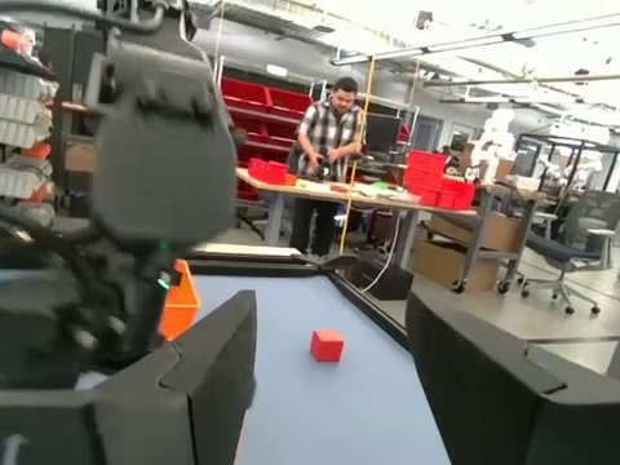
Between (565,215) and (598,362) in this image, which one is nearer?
(598,362)

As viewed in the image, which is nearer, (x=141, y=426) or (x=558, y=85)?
(x=141, y=426)

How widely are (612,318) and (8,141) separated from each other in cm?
434.5

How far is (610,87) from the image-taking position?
4424 mm

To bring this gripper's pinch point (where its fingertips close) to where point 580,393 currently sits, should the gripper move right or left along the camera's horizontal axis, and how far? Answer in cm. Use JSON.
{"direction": "right", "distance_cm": 3.1}

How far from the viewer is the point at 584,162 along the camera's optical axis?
14.417 ft

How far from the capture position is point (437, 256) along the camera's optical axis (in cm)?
345.8

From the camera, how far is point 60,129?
3.112 metres

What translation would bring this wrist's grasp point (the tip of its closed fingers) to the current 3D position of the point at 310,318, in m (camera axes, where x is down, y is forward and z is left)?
(0.107, 0.504, 0.006)

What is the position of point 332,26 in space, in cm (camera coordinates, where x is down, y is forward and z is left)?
(-225.1, 455.6, -24.0)

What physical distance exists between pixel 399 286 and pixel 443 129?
2642 millimetres

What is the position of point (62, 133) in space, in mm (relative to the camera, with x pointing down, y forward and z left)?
(-765, 3119, 1916)

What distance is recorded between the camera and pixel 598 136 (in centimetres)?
471.3

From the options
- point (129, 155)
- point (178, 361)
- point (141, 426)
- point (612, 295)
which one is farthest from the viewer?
point (612, 295)

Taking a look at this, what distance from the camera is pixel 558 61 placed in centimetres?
450.8

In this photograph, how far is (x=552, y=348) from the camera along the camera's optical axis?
2607 mm

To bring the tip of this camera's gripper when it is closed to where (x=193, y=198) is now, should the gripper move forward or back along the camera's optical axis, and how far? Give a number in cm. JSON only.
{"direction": "forward", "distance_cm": 7.4}

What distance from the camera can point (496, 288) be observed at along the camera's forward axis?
11.480 feet

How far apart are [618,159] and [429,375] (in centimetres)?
541.8

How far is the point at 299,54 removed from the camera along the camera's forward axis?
459.3 cm

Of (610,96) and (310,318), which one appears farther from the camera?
(610,96)

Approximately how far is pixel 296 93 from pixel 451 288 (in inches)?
83.74

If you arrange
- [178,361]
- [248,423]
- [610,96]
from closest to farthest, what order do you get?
[178,361], [248,423], [610,96]

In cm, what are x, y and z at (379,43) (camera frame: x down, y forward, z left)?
(-207.6, 459.7, -75.0)

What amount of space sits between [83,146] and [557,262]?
3839 millimetres

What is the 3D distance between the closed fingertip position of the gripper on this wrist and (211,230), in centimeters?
9.5

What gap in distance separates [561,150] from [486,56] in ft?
4.208
